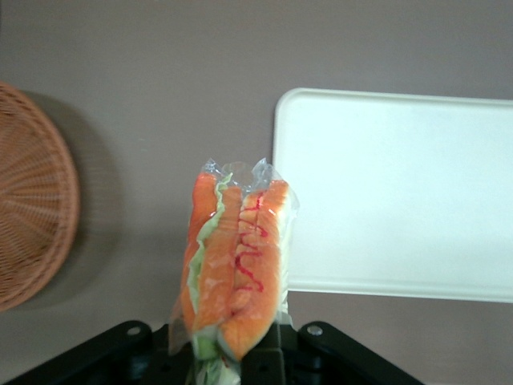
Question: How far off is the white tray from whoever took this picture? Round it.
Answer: Approx. 41 cm.

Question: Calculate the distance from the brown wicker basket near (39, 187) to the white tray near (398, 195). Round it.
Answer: Approx. 47 cm.

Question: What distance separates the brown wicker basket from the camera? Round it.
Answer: Approx. 40 cm.

